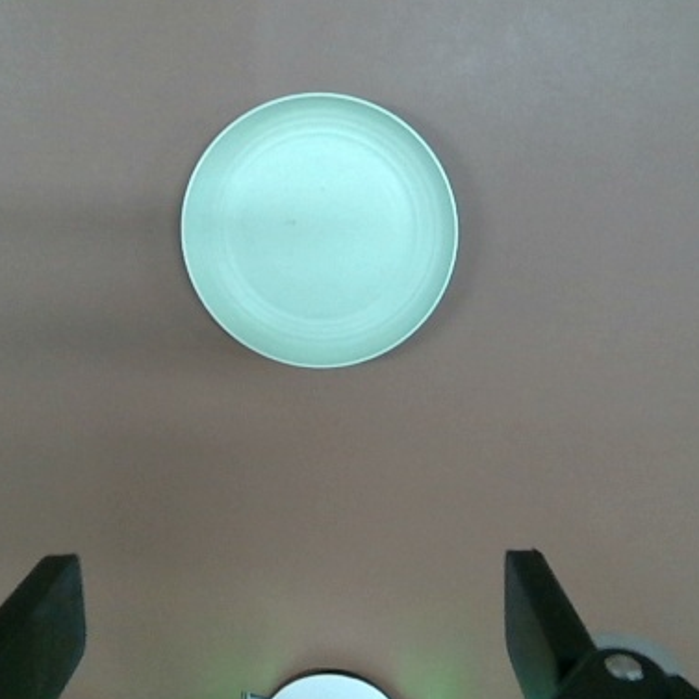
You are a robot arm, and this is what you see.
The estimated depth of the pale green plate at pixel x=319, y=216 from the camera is 59 cm.
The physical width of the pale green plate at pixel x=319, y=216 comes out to 22 cm.
